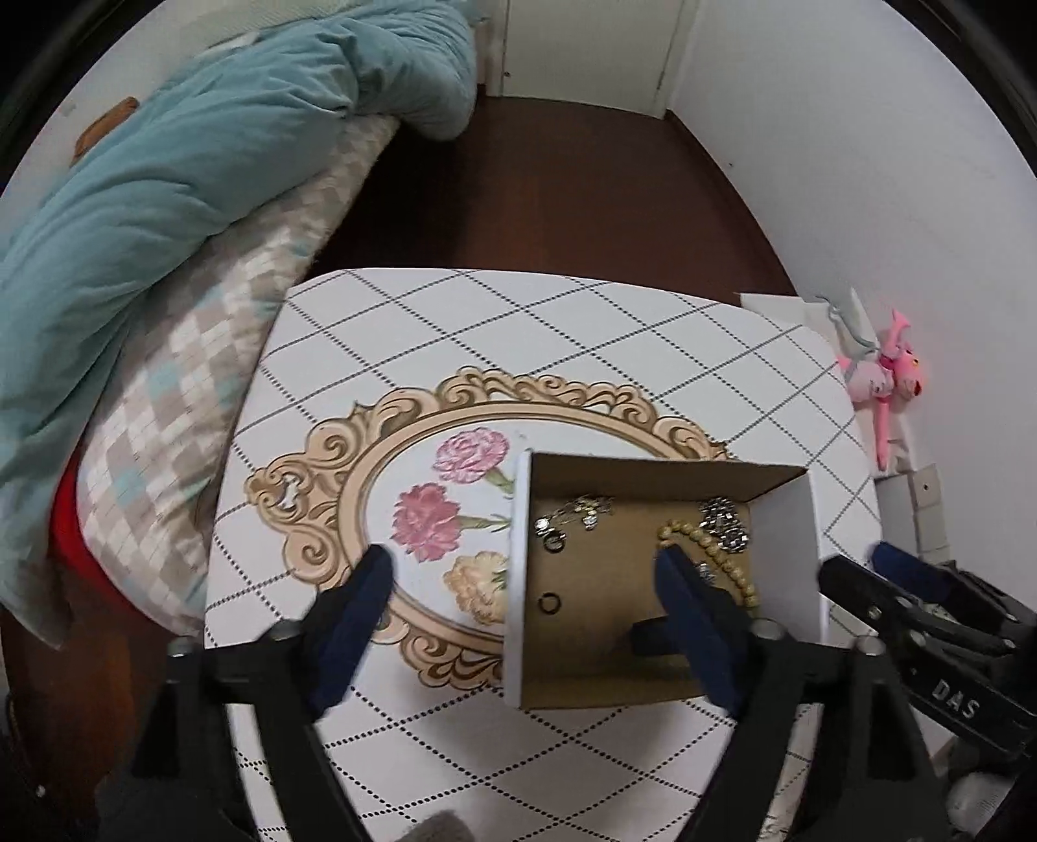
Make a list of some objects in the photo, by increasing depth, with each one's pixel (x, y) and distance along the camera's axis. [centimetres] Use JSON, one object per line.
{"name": "open cardboard box", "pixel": [571, 612], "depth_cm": 21.9}
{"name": "black ring", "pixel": [549, 603], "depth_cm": 22.0}
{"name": "beige bead bracelet", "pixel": [666, 534], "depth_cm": 23.4}
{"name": "silver charm jewelry", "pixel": [721, 521], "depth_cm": 24.1}

